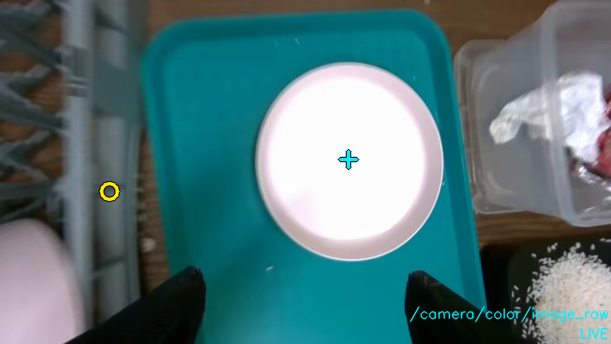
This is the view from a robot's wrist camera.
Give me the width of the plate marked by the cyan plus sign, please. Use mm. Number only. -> 184
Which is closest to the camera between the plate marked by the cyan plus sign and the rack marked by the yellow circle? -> rack
